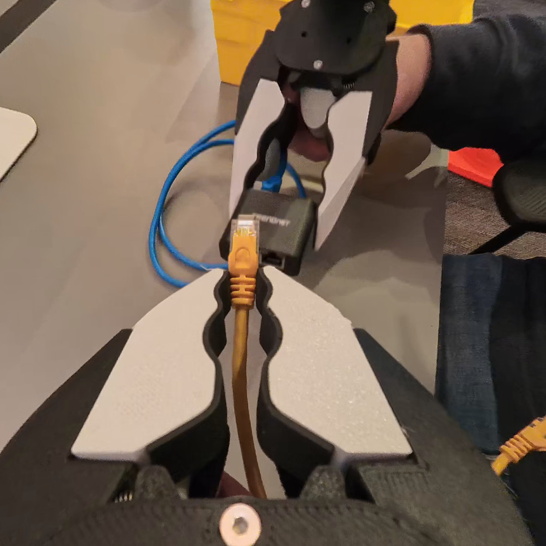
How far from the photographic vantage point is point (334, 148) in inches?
8.89

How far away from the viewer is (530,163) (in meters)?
0.325

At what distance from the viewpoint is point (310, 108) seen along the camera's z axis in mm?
257

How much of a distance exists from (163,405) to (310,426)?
0.032m

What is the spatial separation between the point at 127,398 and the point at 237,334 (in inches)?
2.42

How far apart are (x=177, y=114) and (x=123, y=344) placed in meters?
0.382

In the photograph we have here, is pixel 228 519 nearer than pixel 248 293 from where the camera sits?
Yes

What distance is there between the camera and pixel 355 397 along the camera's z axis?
0.074 meters

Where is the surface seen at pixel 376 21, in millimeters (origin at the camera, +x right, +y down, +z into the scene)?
(60, -152, 222)

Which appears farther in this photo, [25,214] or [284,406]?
[25,214]

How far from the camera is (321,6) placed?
0.754ft

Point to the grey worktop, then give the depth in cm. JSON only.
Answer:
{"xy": [41, 309], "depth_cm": 26.4}

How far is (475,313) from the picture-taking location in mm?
336

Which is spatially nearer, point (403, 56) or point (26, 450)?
point (26, 450)

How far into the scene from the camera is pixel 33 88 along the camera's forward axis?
388mm

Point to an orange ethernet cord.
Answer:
(243, 352)

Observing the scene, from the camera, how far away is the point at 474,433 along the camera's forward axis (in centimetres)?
28.1

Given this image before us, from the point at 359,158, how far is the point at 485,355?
0.725 ft

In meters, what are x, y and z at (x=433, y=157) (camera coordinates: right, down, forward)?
(0.182, -0.130, 0.415)
